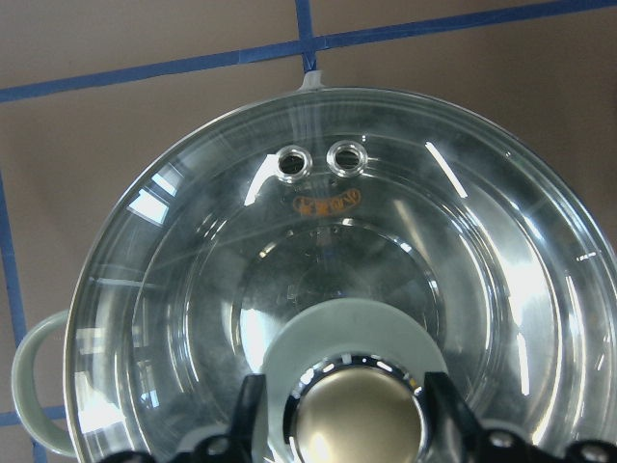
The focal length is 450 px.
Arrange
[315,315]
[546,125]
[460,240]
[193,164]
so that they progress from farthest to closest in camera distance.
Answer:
[546,125], [460,240], [193,164], [315,315]

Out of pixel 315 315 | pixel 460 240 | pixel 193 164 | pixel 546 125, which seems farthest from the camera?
pixel 546 125

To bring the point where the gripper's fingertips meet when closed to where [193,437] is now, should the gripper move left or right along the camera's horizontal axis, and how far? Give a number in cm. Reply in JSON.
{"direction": "left", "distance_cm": 7.0}

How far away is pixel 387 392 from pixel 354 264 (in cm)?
9.5

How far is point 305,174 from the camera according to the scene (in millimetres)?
211

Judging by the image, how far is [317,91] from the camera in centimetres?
18.8

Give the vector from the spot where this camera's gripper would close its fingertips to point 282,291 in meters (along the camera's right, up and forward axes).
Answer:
(-0.027, 0.028, 0.066)

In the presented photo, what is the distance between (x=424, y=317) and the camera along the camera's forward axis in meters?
0.223

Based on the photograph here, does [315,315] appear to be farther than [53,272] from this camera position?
No

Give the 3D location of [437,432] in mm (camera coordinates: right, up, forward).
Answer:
(37, -62, 136)

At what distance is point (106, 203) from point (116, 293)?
0.492ft

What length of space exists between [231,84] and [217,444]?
265mm

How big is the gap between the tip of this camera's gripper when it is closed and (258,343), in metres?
0.075

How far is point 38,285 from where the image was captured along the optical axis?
324 mm

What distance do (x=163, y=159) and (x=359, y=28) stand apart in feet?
0.650

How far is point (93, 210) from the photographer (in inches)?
12.68

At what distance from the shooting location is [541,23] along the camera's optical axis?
315 millimetres

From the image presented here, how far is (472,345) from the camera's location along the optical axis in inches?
8.57

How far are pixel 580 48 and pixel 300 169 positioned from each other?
0.802 feet

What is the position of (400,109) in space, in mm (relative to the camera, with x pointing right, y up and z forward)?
(37, 51, 191)

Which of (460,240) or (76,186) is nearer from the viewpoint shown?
(460,240)

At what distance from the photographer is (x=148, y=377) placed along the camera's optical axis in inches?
8.14

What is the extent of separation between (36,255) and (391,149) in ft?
0.894

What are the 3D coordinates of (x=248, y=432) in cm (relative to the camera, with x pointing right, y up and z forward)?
(-1.7, -5.4, 11.7)

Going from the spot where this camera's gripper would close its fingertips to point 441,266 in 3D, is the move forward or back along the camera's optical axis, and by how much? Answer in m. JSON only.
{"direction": "forward", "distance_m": 0.059}

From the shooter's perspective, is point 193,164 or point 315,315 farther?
point 193,164

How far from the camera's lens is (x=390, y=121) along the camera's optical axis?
0.194m
